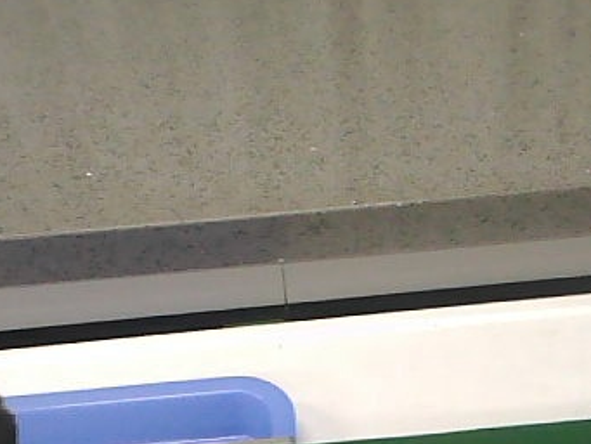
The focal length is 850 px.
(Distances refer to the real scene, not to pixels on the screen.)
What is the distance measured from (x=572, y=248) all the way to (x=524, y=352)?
8.1cm

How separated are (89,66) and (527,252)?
41.9 cm

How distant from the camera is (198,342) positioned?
1.941ft

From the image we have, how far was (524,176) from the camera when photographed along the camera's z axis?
1.829ft

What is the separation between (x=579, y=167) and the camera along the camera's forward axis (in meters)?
0.560

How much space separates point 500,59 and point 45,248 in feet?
1.287

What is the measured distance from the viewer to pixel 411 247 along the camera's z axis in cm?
56.8

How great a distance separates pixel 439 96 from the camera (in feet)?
2.170

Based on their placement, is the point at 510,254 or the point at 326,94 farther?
the point at 326,94

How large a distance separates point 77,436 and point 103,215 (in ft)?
0.464

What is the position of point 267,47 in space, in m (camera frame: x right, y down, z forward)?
(-0.025, -0.156, 0.764)

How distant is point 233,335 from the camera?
1.948 ft

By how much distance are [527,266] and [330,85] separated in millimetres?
222

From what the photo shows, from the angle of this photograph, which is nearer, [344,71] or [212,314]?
[212,314]

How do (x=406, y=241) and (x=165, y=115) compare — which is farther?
(x=165, y=115)

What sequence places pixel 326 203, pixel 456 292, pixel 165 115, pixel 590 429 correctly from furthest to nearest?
pixel 165 115 > pixel 456 292 > pixel 326 203 > pixel 590 429

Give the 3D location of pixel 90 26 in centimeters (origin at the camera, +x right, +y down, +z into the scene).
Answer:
(-19.9, -19.0, 84.1)

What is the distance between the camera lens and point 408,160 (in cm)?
58.8

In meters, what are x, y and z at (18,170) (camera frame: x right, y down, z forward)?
(-0.200, -0.037, 0.620)

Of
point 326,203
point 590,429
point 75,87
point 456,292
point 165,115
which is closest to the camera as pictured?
point 590,429

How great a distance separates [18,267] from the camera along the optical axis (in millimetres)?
564

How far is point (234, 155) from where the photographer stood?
2.015 feet

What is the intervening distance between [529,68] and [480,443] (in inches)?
14.55
